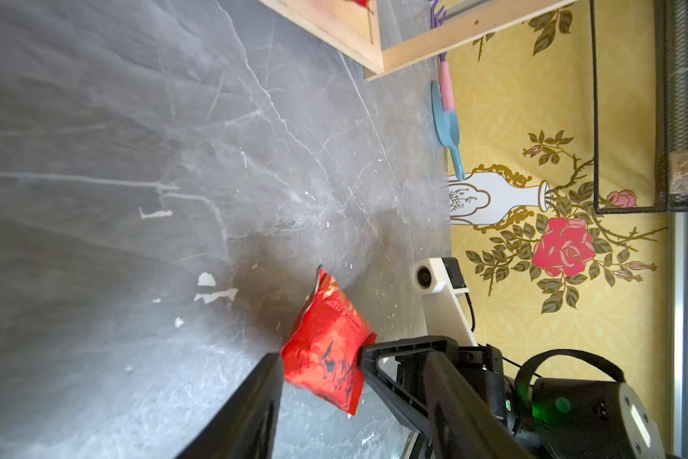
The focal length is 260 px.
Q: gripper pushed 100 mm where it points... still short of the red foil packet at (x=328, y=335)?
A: no
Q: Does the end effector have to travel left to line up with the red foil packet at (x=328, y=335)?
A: yes
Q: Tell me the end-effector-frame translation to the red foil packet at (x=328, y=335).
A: 13 mm to the left / 44 mm down / 52 mm forward
